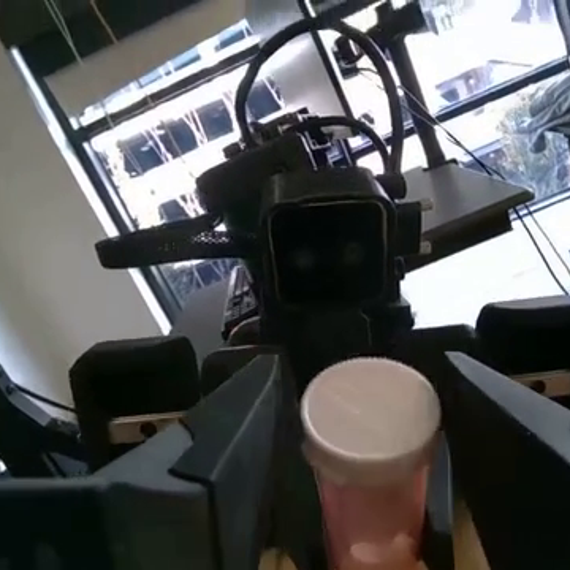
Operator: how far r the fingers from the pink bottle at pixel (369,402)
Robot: 1.0 centimetres in a straight line.
